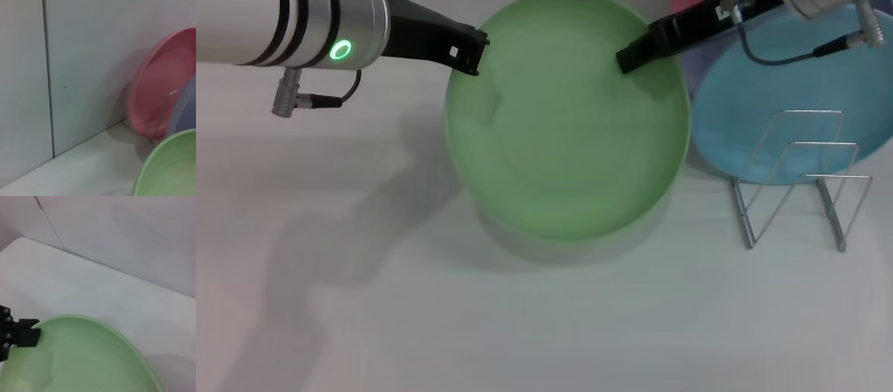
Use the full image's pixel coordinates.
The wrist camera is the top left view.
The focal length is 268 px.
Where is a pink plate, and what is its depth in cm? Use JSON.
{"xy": [160, 92], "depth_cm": 48.9}
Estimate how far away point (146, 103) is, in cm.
48.2
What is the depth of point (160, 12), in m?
0.46
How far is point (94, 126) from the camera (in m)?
0.51
